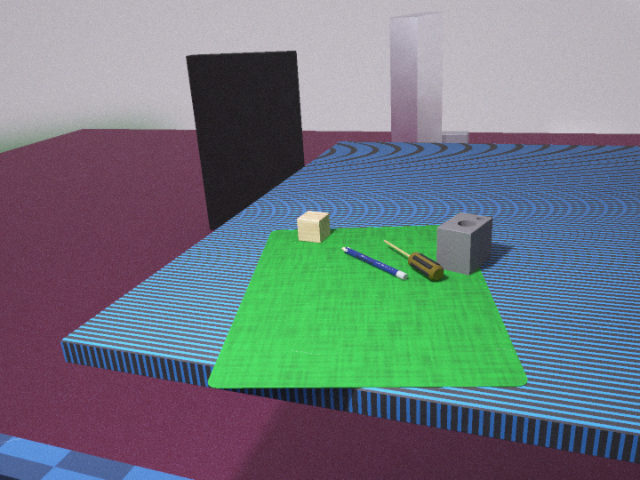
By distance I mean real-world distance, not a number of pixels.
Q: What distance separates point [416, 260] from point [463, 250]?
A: ~5.7 cm.
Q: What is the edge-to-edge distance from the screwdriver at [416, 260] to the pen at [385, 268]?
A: ~1.5 cm.
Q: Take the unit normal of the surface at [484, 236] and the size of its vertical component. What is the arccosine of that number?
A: ~90°.
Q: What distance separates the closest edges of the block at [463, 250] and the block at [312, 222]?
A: ~17.8 cm.
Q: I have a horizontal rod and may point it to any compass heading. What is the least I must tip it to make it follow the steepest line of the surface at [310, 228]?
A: ~90°.
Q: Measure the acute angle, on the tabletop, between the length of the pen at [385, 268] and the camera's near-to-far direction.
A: ~34°.
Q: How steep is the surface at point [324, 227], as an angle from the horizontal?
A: ~90°.
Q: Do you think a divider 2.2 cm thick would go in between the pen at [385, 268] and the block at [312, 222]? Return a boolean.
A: True
